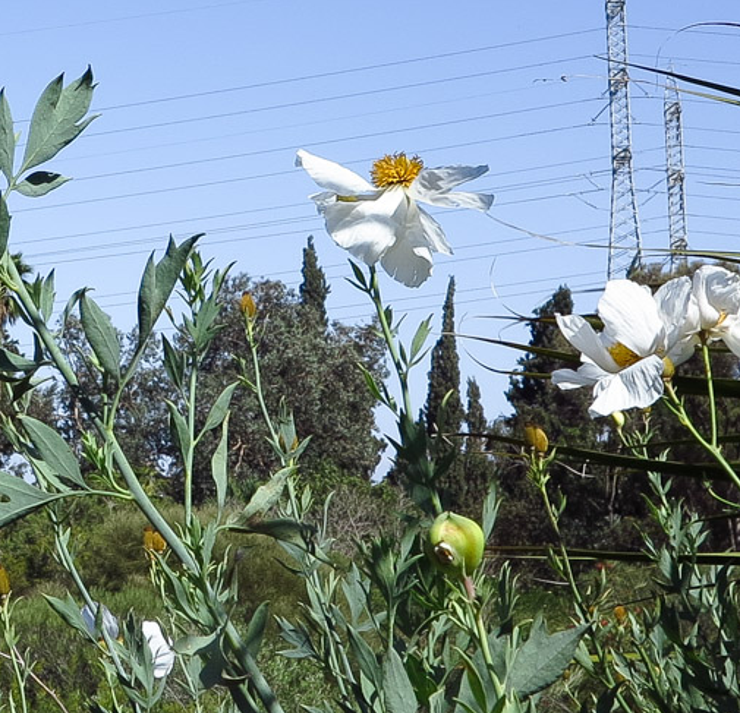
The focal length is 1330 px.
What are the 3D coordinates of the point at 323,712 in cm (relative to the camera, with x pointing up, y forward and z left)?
(-26, 103, 4)

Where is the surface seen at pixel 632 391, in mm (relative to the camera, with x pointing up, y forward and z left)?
(-30, 1247, -235)

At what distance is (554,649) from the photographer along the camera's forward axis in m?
0.90

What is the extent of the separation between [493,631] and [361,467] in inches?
1034

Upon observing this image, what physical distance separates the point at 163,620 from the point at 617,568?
26.5ft

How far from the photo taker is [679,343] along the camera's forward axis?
1.28 metres

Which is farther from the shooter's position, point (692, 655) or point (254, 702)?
point (692, 655)

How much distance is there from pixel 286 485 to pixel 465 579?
1.27 ft

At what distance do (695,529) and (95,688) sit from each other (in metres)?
9.04

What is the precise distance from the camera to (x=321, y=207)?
1.16 metres

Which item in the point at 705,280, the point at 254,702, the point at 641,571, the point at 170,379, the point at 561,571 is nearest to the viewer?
the point at 254,702

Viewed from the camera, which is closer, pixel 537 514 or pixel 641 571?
pixel 641 571

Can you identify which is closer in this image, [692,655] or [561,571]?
[692,655]

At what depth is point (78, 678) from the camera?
36.3ft

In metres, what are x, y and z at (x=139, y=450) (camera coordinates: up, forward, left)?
(-1.70, 24.09, 4.16)

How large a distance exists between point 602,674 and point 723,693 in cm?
37

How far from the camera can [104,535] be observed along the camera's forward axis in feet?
46.6

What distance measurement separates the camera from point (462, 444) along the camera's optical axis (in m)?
2.61

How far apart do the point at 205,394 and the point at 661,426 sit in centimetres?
2260

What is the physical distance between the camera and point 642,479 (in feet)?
6.93

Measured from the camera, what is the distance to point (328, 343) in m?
28.0

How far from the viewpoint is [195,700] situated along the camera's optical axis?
1.51m

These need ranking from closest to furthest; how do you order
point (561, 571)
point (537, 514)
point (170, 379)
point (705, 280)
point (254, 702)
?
1. point (254, 702)
2. point (170, 379)
3. point (705, 280)
4. point (561, 571)
5. point (537, 514)
